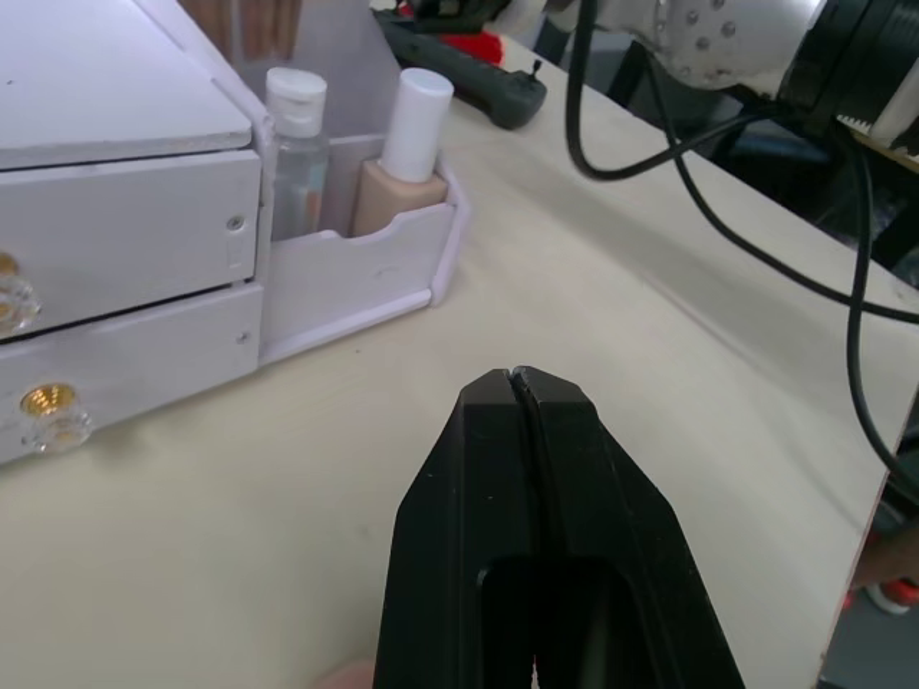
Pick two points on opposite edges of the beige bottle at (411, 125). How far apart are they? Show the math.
Physical span ≈ 6.2 cm
Endpoints: (399, 212), (419, 70)
Apparent span = √((419 - 399)² + (212 - 70)²) = 143 px
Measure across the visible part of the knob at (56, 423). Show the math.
Physical span ≈ 2.2 cm
Endpoints: (53, 383), (59, 451)
Apparent span = √((59 - 53)² + (451 - 383)²) = 68 px
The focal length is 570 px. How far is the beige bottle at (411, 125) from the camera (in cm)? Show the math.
Depth = focal length · physical span / apparent span = 570 · 6.2 / 143 = 24.7 cm
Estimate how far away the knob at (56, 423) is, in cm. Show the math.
Depth = focal length · physical span / apparent span = 570 · 2.2 / 68 = 18.4 cm
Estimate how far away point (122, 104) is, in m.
0.159
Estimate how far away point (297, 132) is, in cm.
22.3
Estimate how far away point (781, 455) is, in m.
0.318
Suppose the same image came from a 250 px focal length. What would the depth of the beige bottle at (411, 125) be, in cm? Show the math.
Depth = focal length · physical span / apparent span = 250 · 6.2 / 143 = 10.8 cm
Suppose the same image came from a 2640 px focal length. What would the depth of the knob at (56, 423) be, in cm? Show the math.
Depth = focal length · physical span / apparent span = 2640 · 2.2 / 68 = 85.4 cm
